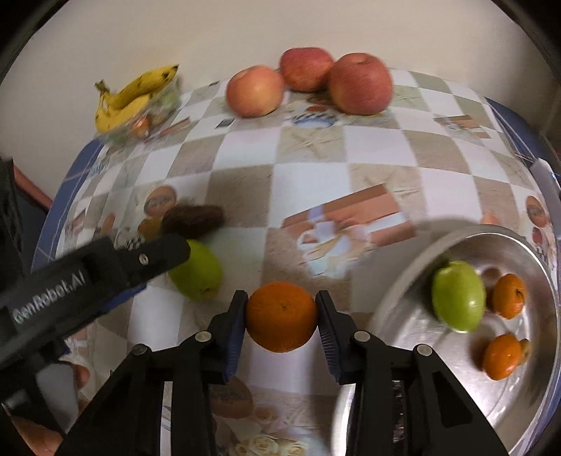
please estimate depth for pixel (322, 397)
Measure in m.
About 0.115m.
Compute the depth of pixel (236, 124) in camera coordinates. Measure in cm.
About 23.5cm.
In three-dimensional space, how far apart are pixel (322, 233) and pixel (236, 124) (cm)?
About 18.0cm.
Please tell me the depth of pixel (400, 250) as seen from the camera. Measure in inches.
About 5.5in.
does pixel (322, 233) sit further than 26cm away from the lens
No.
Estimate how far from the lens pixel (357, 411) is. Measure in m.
About 0.046m.
